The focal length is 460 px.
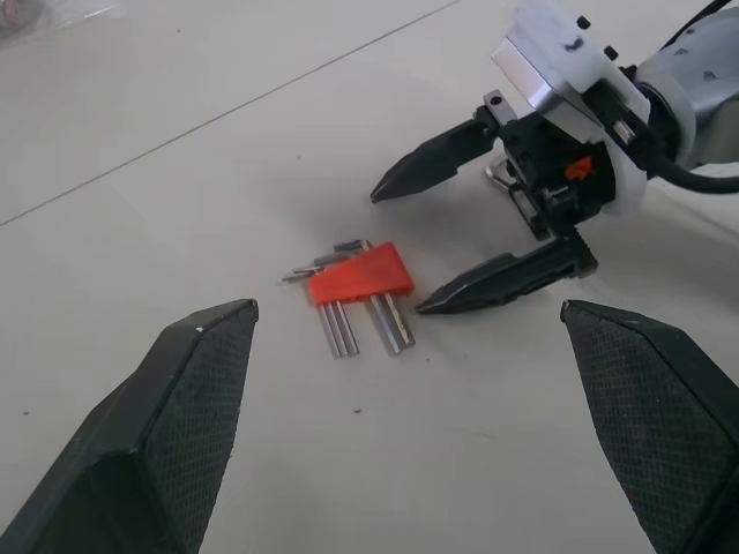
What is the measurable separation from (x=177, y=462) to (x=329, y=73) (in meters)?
0.340

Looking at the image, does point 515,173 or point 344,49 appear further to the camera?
point 344,49

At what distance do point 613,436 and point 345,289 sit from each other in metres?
0.158

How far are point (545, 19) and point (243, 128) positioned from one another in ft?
0.682

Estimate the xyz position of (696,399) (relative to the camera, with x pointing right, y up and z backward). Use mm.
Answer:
(46, -17, -63)

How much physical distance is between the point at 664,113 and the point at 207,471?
8.21 inches

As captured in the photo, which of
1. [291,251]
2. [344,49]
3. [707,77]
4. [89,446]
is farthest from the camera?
[344,49]

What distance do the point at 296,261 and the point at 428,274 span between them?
0.231ft

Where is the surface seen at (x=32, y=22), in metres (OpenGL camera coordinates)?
(-0.272, 0.207, -0.365)

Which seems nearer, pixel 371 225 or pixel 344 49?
pixel 371 225

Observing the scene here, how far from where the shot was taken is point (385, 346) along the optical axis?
8.49 inches

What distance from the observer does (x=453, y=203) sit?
273 mm

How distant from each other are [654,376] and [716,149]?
171 millimetres

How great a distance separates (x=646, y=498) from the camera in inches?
2.84

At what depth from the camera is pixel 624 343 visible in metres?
0.079

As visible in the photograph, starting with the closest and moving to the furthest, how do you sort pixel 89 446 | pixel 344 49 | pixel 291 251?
pixel 89 446, pixel 291 251, pixel 344 49

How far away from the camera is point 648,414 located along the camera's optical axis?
7.2cm

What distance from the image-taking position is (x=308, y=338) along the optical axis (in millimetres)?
215

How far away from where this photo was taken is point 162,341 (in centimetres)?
7.4

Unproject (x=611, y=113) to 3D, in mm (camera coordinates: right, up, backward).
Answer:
(86, 58, -159)

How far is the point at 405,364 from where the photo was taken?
0.211m

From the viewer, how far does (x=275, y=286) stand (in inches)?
9.09
